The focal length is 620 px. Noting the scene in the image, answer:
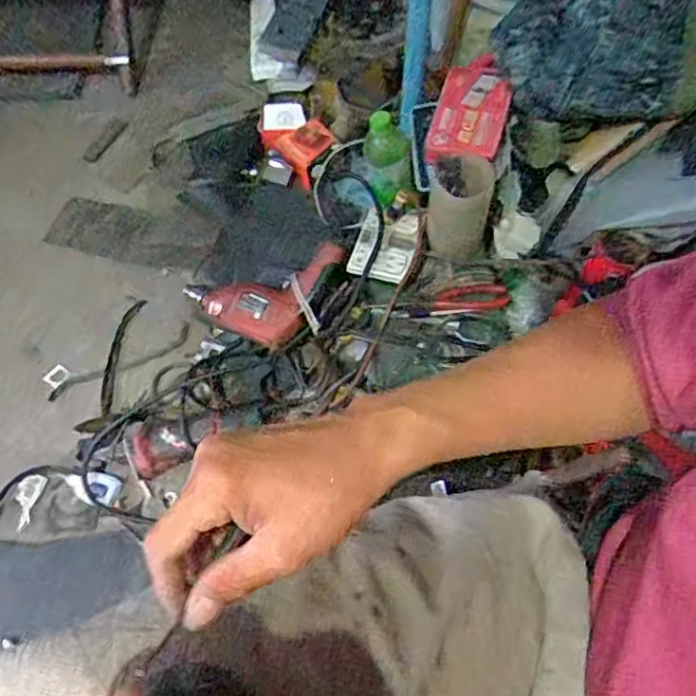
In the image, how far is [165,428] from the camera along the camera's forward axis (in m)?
0.825

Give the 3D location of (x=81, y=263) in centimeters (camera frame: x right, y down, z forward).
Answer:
(-44.1, -14.0, 102.3)

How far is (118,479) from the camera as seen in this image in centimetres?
82.6

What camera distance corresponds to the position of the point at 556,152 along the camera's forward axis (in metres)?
0.774

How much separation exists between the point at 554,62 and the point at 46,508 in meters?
0.831

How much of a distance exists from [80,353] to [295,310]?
0.360 metres

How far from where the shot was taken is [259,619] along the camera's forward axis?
0.348m

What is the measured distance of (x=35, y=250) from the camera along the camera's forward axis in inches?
41.06

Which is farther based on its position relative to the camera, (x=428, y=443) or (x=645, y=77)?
(x=645, y=77)

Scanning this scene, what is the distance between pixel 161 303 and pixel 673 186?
28.64 inches

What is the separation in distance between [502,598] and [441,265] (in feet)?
1.592

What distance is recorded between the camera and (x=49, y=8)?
1.022m

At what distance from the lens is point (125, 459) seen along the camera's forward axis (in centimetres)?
79.8

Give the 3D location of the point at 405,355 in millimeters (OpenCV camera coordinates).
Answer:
(70, 9, 751)

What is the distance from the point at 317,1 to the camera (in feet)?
3.033

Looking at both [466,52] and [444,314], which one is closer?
[444,314]

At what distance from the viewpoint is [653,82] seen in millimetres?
651

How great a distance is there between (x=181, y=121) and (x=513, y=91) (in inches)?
25.10

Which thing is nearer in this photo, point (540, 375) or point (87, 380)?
point (540, 375)

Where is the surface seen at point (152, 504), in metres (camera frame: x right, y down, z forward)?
(-0.263, 0.210, 0.831)

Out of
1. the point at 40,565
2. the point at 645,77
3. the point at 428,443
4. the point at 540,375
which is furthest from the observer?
the point at 40,565

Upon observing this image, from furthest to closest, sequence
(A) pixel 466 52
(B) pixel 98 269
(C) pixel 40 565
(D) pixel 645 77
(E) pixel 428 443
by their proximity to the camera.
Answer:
1. (B) pixel 98 269
2. (A) pixel 466 52
3. (C) pixel 40 565
4. (D) pixel 645 77
5. (E) pixel 428 443

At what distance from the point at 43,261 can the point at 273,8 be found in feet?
1.843
